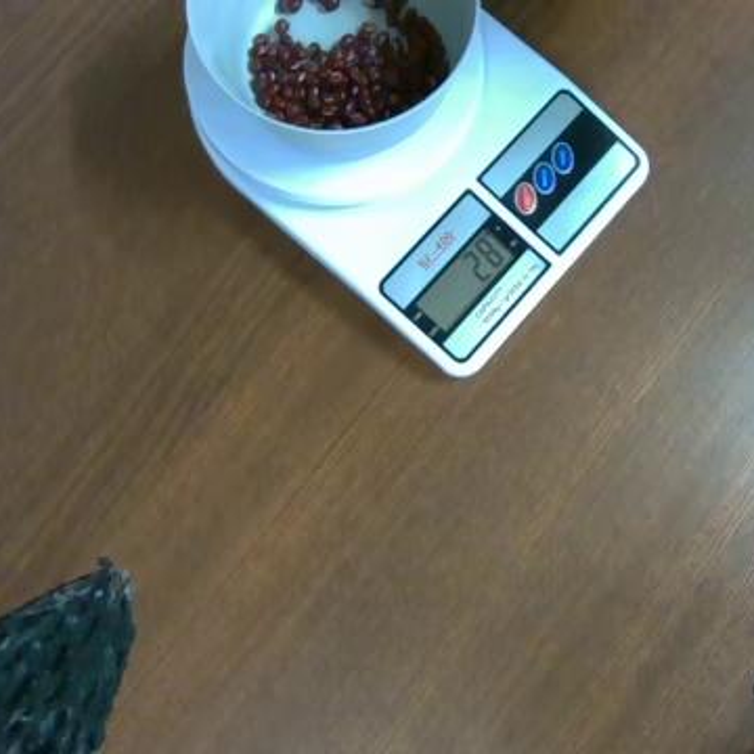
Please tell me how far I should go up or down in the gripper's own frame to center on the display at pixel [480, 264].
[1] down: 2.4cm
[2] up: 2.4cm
[1]
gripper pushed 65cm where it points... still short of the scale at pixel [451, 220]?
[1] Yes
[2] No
[2]
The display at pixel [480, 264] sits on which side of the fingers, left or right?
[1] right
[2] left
[1]
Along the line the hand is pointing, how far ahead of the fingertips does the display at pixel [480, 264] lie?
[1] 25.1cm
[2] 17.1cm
[1]
